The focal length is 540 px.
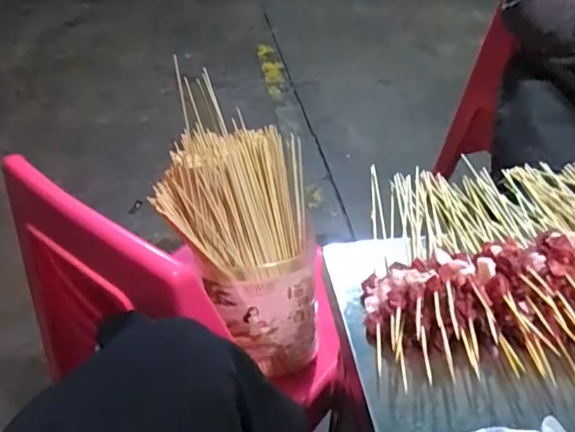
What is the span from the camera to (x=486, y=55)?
48.39 inches

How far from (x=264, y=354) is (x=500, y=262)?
0.319m

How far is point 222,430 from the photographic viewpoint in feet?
1.298

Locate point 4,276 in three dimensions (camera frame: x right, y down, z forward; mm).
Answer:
(-671, 143, 1273)

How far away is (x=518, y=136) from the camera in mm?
934

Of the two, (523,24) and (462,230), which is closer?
(462,230)

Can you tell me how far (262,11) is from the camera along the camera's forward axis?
276.9cm

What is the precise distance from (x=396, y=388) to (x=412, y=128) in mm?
1481

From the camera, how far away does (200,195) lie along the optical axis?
59.4 centimetres

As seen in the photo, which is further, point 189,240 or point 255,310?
point 255,310

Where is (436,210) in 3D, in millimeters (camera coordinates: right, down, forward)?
(165, -6, 595)

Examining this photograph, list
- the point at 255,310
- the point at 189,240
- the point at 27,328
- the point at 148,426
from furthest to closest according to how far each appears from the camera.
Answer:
the point at 27,328, the point at 255,310, the point at 189,240, the point at 148,426

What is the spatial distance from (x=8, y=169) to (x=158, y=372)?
0.832 feet

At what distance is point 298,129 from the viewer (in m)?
1.765

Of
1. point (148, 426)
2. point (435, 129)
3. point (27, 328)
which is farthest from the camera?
point (435, 129)

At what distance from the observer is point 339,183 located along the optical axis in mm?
1729

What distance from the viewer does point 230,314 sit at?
629 mm

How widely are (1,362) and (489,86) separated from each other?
121.9 cm

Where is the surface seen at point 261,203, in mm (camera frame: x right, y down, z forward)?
(-32, -15, 655)

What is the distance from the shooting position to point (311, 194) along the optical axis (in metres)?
1.496

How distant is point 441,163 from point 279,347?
87.3 centimetres

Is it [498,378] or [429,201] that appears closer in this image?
[498,378]

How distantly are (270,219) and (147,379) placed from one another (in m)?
0.316
